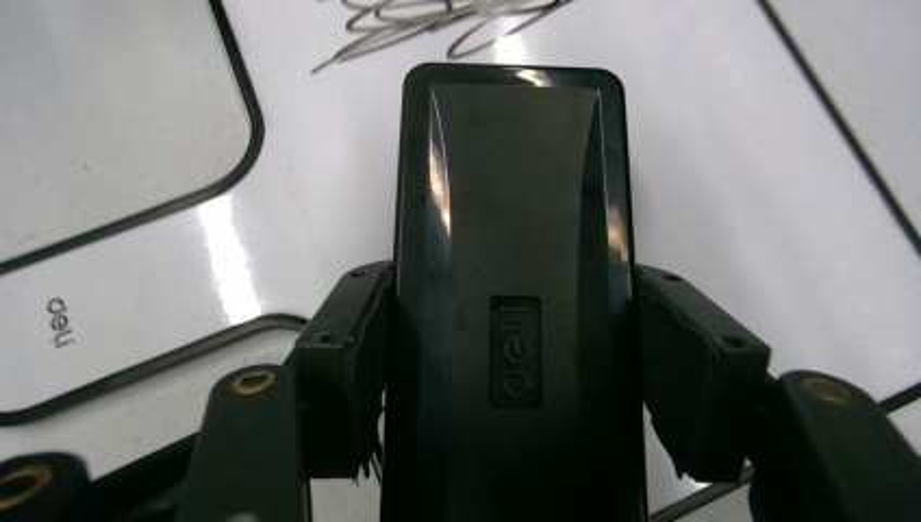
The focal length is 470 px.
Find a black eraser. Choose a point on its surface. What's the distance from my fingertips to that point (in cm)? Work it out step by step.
Where the fingertips would meet: at (497, 288), depth ≈ 11.2 cm
Black eraser: at (511, 316), depth ≈ 8.2 cm
Ahead = object depth - fingertip depth = 8.2 - 11.2 = -3.0 cm
Right of the fingertips ≈ 0.0 cm
Down from the fingertips ≈ 0.3 cm
Total distance = √(ahead² + right² + down²) = √((-3.0)² + 0.0² + 0.3²) = 3.0 cm
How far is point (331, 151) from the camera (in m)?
0.13
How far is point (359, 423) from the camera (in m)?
0.07
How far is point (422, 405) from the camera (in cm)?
7.9
